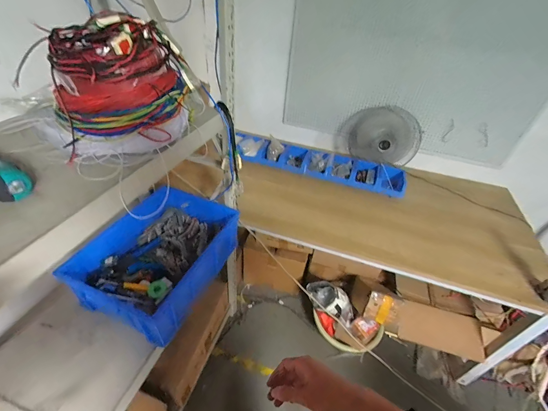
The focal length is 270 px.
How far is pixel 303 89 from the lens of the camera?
1.532 meters

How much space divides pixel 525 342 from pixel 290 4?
6.039ft

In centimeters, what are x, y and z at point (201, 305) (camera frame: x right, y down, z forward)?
(-33.3, 45.8, 123.5)

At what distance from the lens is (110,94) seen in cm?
52.2

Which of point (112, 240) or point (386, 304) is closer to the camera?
point (112, 240)

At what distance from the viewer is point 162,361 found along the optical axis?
1075mm

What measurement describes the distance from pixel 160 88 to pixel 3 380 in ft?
2.750

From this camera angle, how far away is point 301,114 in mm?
1638

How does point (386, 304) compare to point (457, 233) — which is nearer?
point (386, 304)

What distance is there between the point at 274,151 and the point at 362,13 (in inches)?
28.01

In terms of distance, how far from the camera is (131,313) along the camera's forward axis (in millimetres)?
735

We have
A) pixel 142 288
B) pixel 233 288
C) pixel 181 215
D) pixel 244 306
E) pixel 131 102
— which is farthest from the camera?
pixel 244 306

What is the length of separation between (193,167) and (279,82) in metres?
0.752

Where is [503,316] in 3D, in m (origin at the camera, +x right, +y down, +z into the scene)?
(1.179, 0.571, 1.390)

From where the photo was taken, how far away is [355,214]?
4.782 feet

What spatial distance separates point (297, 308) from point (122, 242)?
109.1 cm

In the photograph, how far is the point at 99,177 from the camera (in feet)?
1.619

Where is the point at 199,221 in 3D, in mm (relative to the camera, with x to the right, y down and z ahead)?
(-296, 64, 1082)

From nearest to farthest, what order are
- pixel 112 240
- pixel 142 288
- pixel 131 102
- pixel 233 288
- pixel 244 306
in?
pixel 131 102
pixel 142 288
pixel 112 240
pixel 233 288
pixel 244 306

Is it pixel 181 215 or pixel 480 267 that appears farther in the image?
pixel 480 267

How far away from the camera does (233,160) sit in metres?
0.835

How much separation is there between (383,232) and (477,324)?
1.931ft

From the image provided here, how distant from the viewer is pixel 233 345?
4.953 feet
